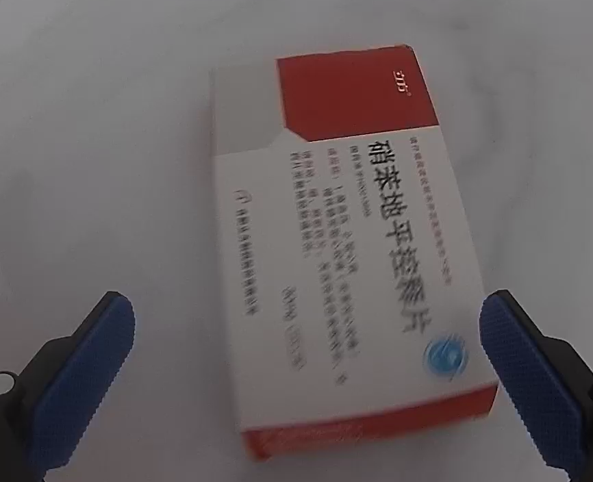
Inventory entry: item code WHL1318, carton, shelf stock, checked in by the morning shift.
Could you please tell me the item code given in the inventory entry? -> The item code in the entry is WHL1318.
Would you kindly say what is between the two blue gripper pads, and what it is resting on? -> A medicine box on a pale surface
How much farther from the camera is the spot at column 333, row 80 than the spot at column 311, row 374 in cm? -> About 2.5 centimeters
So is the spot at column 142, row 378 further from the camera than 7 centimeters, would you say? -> Yes
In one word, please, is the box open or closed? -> Closed
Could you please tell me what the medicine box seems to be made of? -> Thin cardboard
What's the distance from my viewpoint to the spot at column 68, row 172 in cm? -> About 16.8 centimeters
